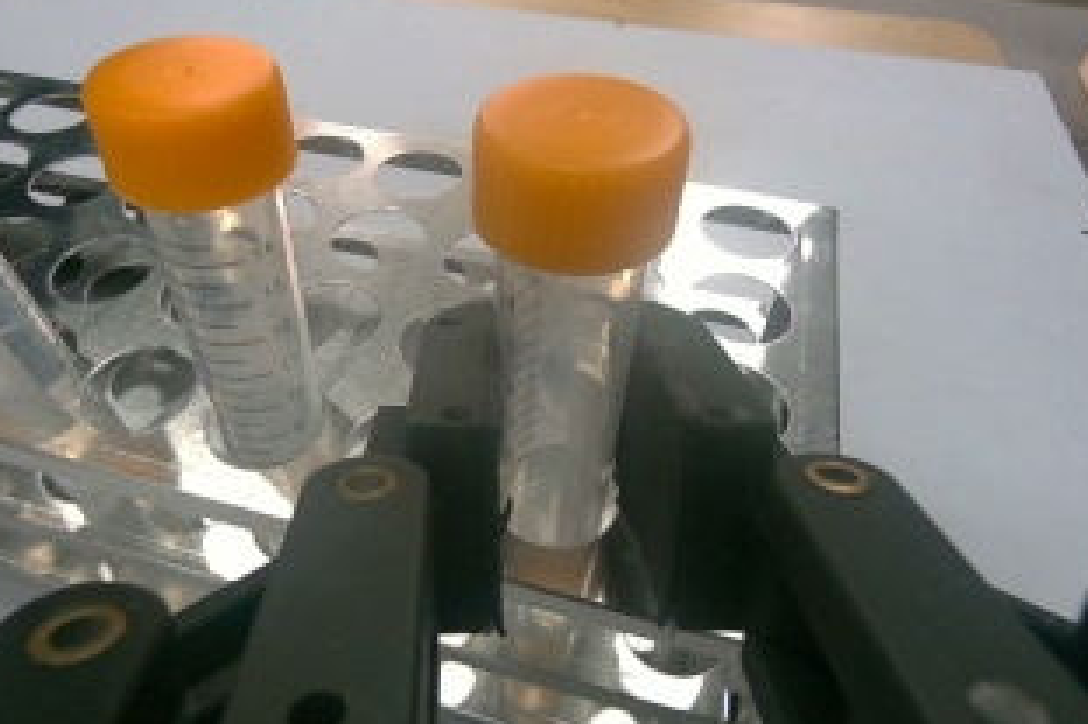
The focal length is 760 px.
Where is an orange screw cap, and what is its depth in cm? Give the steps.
Pixel: (187, 92)
Endpoints: (100, 143), (285, 102)
Apparent size = √((285 − 100)² + (143 − 102)²) = 189 px
Physical size ≈ 1.9 cm
Distance from the camera = focal length × physical size ÷ apparent size = 760 × 1.9 ÷ 189 = 7.6 cm
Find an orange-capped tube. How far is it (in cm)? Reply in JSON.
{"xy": [578, 134], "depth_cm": 6.2}
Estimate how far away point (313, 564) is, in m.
0.062
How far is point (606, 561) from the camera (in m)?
0.091
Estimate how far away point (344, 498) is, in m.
0.070
